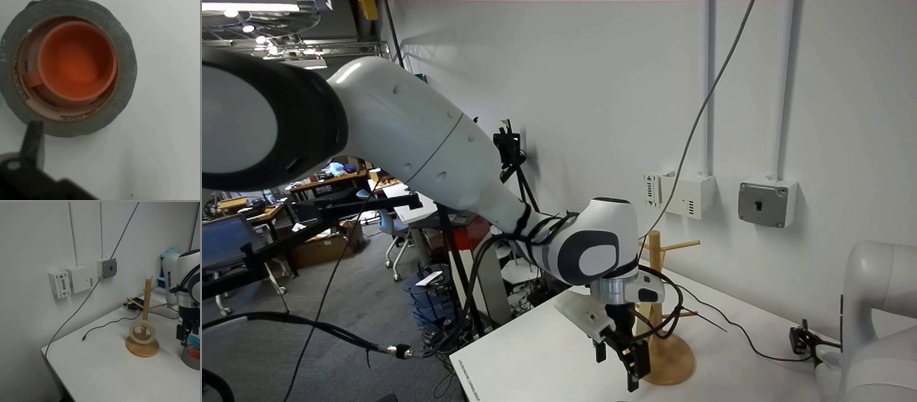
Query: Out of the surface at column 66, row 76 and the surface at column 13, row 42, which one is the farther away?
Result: The surface at column 66, row 76
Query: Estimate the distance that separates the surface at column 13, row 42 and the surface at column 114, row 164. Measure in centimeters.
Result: 14.1 cm
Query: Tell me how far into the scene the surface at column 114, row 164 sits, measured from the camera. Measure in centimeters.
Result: 29.8 cm
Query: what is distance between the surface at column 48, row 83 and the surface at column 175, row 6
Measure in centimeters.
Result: 12.0 cm
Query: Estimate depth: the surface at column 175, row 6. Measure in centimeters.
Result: 27.0 cm
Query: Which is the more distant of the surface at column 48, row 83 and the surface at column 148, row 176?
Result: The surface at column 148, row 176
